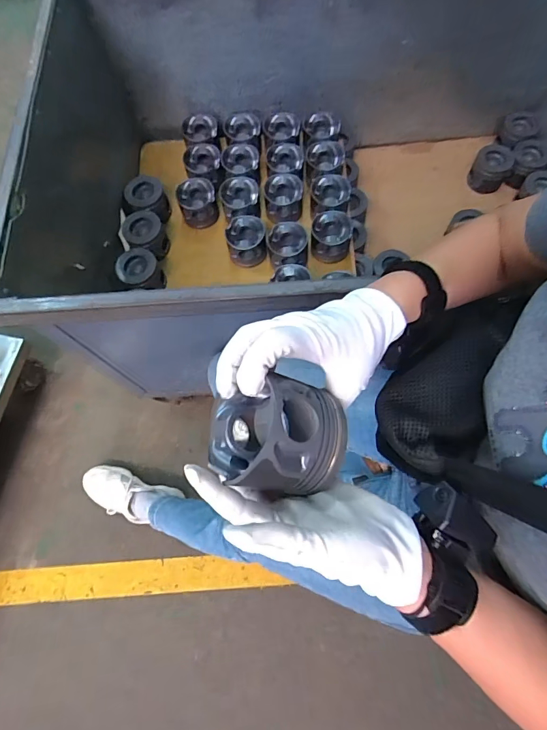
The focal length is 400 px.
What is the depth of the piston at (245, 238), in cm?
90.9
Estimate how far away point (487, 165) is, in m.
1.005
